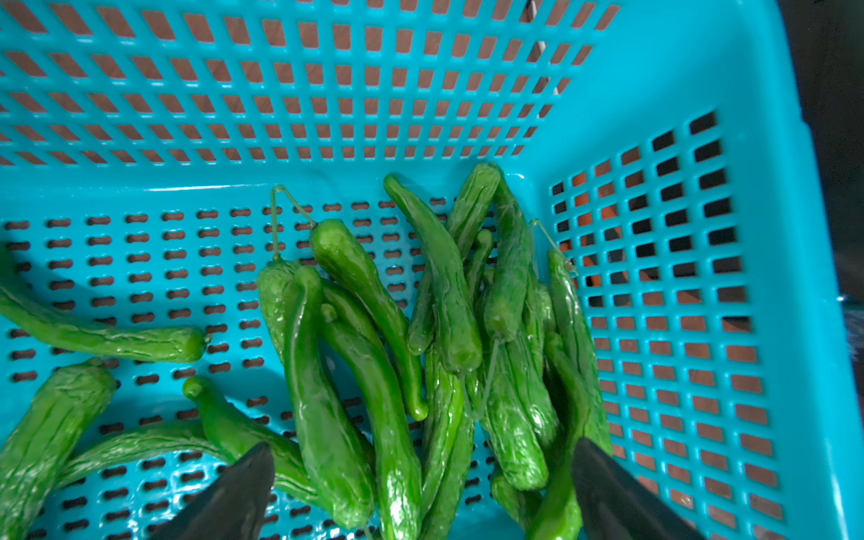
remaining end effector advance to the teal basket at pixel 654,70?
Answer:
3.3 inches
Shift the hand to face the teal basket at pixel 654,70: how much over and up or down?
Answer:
right 3.6 inches, up 4.0 inches
